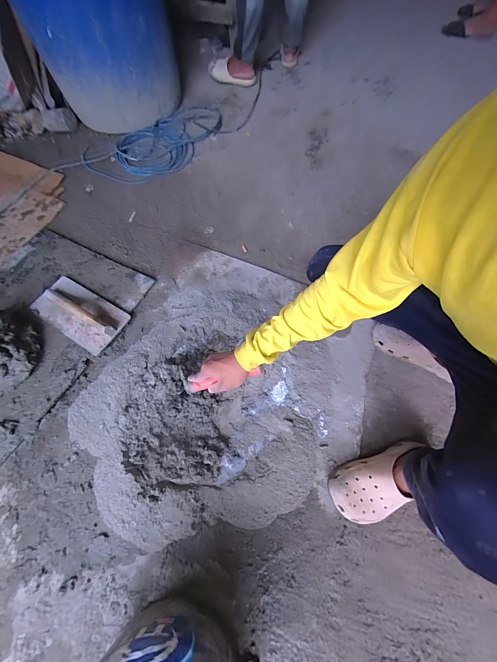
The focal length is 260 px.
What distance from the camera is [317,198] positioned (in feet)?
3.33

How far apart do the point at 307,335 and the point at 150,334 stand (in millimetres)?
502

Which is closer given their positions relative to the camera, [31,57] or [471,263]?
[471,263]

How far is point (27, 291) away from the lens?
0.84 meters

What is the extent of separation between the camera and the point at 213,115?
1.17 m

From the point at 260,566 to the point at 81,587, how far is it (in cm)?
37.1

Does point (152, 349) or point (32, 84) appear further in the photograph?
point (32, 84)

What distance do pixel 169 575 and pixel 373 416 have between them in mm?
581

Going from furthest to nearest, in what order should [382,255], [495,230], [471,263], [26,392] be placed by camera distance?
[26,392], [382,255], [471,263], [495,230]

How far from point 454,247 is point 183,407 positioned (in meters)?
0.59

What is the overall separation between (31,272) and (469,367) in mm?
1214

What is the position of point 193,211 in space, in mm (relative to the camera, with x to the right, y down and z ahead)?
(-211, -455, 971)

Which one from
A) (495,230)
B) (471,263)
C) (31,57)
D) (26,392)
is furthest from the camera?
(31,57)

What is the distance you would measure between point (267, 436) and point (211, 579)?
0.30 metres

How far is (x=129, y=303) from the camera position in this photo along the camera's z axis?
0.81 metres

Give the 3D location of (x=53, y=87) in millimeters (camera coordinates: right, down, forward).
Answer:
(-836, -1043, 1091)

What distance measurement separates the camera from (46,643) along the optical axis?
1.624ft

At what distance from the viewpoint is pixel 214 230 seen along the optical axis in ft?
3.09

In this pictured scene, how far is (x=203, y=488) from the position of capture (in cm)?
57.1

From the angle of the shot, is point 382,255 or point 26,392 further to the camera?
point 26,392

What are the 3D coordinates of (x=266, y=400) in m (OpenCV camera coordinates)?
(0.046, 0.180, 0.661)

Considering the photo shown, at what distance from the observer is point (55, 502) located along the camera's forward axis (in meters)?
0.59

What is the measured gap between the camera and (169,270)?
34.37 inches
